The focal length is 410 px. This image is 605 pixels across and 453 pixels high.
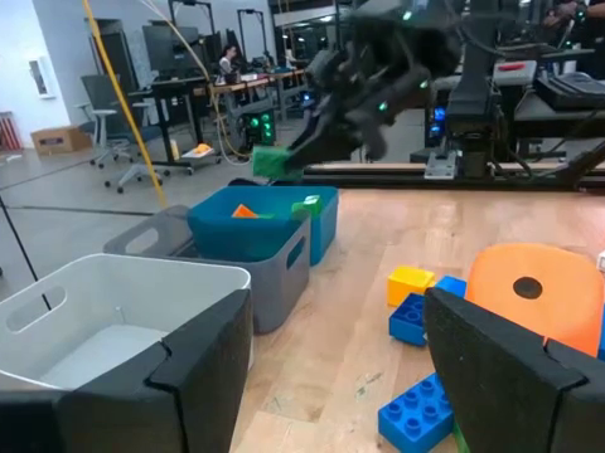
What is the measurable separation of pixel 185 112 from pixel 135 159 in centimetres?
81.3

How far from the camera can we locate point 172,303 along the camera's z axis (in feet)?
1.273

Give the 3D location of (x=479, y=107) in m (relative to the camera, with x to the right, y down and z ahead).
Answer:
(0.283, -0.191, 0.657)

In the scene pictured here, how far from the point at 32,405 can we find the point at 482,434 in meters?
0.078

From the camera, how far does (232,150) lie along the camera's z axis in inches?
190.74

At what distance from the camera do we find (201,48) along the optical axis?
14.174 ft

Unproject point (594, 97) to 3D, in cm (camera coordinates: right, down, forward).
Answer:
(63.7, -28.2, 89.4)

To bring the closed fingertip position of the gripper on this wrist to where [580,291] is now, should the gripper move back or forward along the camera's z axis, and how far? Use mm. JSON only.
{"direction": "forward", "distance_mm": 147}

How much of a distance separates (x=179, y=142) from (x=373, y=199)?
4636 mm

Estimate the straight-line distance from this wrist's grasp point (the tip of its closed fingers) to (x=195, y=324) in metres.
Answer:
0.041

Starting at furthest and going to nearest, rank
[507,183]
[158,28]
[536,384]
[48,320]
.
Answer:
[158,28], [507,183], [48,320], [536,384]

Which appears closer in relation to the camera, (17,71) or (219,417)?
(219,417)

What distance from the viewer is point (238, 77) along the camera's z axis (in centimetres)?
464.4

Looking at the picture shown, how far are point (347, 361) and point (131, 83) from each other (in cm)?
484.6

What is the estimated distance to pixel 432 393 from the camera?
0.922 feet

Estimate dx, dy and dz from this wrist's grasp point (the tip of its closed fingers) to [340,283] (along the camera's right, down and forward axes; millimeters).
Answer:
(35, 45, 355)

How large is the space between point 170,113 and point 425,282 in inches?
188.99

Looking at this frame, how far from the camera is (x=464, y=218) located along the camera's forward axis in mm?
599

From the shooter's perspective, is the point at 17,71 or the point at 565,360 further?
the point at 17,71

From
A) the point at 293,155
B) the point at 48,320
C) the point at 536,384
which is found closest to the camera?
the point at 536,384

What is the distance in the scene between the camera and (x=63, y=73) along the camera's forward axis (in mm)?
5576

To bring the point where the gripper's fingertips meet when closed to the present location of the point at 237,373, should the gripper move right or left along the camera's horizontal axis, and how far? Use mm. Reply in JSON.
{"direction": "left", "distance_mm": 23}

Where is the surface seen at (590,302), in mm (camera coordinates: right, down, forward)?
(177, 47, 251)

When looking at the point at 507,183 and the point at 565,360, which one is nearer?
the point at 565,360

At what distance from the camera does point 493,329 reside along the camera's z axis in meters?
0.079

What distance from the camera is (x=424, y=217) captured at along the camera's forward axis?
2.033ft

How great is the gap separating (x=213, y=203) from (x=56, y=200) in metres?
4.019
